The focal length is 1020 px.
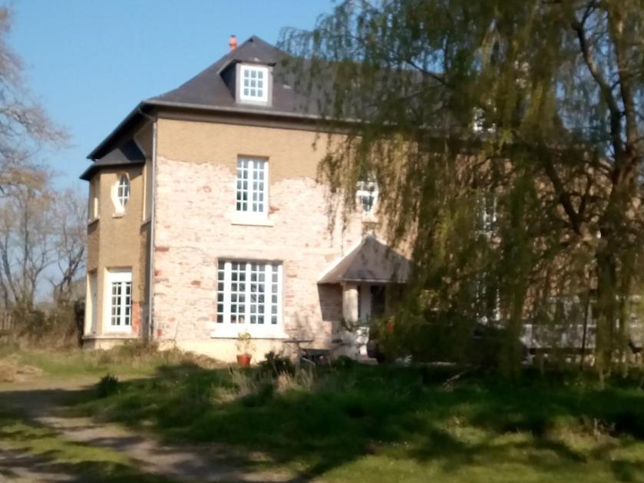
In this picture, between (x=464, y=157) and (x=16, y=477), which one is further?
(x=464, y=157)

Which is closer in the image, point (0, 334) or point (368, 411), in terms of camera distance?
point (368, 411)

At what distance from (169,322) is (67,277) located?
30.1 m

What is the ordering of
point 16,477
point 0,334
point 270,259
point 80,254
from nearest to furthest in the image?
point 16,477
point 270,259
point 0,334
point 80,254

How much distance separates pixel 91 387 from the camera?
20329mm

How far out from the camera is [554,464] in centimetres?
1086

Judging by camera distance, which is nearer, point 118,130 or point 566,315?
point 566,315

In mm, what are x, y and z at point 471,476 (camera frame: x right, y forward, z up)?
(1511, 10418, -2370)

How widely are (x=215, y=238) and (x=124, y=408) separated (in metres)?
13.8

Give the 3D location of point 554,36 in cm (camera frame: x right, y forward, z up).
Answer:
(327, 1434, 288)

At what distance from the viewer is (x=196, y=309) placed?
95.3 feet

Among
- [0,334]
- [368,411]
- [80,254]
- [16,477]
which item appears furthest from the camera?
[80,254]

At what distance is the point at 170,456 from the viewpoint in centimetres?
1200

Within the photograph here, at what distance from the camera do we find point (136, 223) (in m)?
30.8

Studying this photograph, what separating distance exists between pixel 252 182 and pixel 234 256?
7.61 feet

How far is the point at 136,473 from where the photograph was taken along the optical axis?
10.8m

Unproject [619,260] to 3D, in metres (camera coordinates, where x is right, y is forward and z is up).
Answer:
(4.06, 14.05, -0.26)

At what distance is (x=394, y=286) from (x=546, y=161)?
374cm

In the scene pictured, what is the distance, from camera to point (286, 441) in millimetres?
12388

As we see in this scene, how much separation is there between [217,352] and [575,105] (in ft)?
54.9

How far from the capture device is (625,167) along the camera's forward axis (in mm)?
14624

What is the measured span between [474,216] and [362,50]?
323 cm

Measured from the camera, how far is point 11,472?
11.0 metres
